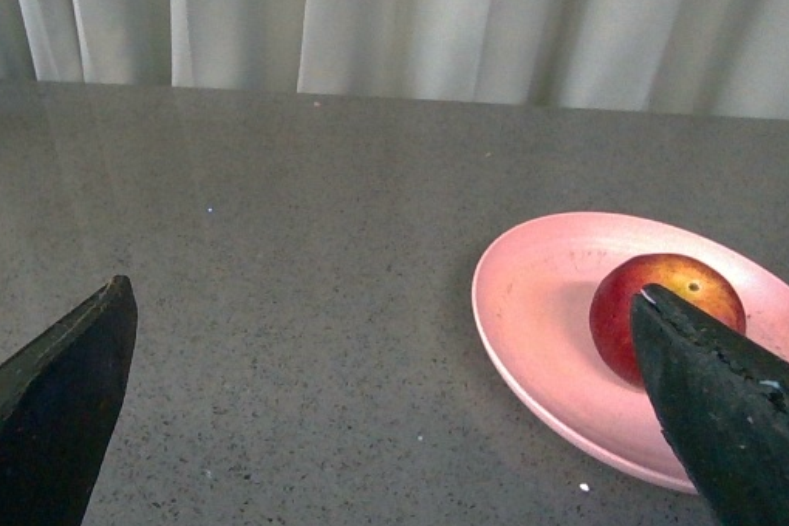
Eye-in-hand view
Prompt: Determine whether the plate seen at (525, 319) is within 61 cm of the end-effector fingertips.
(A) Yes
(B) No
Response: (A) Yes

